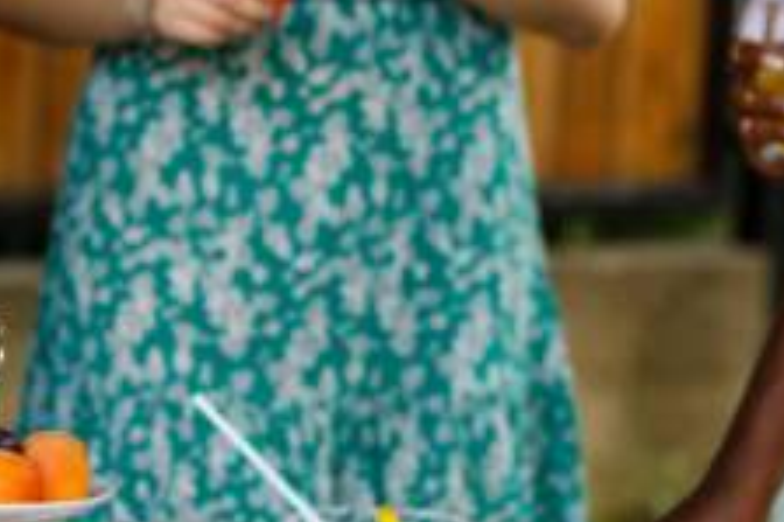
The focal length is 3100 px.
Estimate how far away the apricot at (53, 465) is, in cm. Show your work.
Opposite edges: (57, 430), (57, 502)
Actual span ≈ 6.1 cm
Span in the image = 502 − 430 = 72 px
Distance = focal length × actual span / span in the image = 3100 × 6.1 / 72 = 262.6 cm
